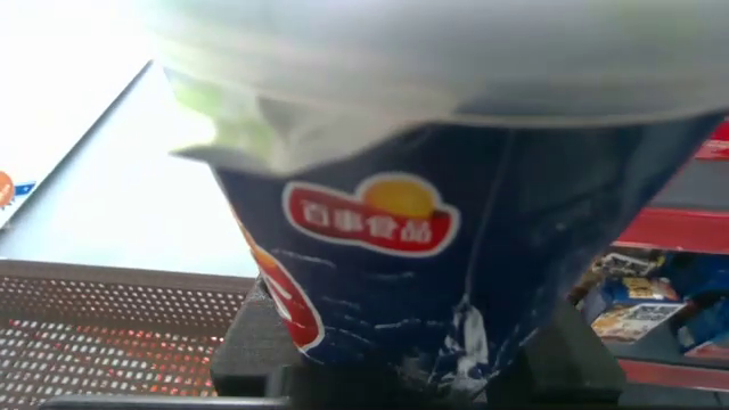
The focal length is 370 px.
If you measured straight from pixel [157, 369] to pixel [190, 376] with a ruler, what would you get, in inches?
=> 1.5 in.
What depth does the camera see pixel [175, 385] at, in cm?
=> 38.8 cm.
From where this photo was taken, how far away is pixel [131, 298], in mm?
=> 393 mm.
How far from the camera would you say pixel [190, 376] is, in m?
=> 0.391 m.
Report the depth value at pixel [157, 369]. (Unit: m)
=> 0.394 m.
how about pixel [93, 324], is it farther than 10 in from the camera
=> Yes.
